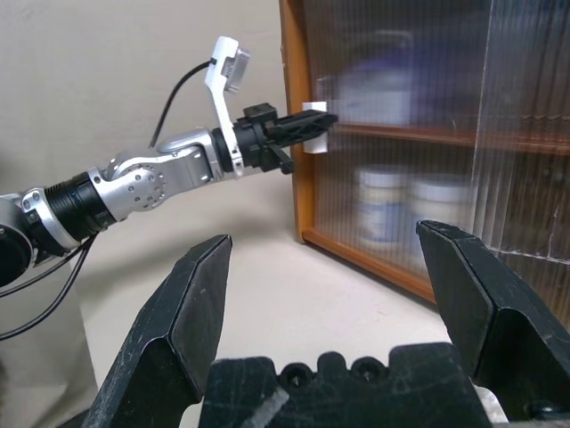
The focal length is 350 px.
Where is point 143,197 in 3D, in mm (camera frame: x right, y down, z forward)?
(-124, -15, 314)

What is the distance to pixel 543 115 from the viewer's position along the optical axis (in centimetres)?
20.1

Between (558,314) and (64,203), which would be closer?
(558,314)

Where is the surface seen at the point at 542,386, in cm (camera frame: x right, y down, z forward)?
(4.5, 3.0, 6.0)

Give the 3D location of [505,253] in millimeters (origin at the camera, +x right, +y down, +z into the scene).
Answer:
(148, 26, 229)

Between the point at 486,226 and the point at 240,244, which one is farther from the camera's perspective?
the point at 240,244

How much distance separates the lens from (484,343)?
0.069m

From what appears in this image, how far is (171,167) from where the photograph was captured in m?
0.316

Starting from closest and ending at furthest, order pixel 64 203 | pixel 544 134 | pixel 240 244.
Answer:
pixel 544 134
pixel 64 203
pixel 240 244

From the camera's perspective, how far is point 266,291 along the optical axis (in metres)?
0.366

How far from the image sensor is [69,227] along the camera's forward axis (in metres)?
0.296

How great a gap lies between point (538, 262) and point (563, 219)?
0.031 metres

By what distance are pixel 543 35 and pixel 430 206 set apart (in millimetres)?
128

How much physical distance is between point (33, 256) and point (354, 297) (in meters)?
0.287

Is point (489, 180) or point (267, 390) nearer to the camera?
point (267, 390)

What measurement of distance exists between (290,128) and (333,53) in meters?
0.079

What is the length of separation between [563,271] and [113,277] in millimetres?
408

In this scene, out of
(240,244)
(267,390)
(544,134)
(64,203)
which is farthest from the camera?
(240,244)

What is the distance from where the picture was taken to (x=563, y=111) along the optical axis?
0.635 feet

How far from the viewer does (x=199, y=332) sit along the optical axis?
0.257ft

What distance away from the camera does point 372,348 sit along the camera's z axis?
10.78 inches

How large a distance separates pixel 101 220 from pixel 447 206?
0.289 metres

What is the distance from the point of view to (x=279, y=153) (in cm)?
32.7
